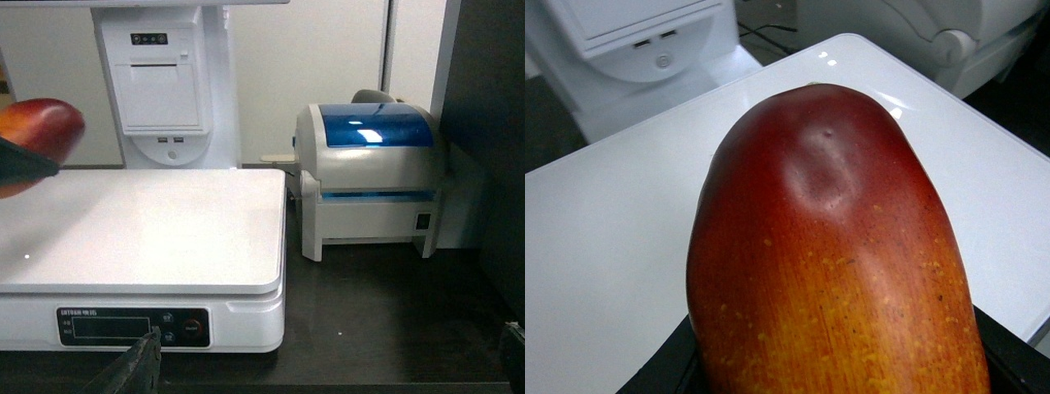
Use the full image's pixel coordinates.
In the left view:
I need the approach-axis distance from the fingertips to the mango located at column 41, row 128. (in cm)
26.1

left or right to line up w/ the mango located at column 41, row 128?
left

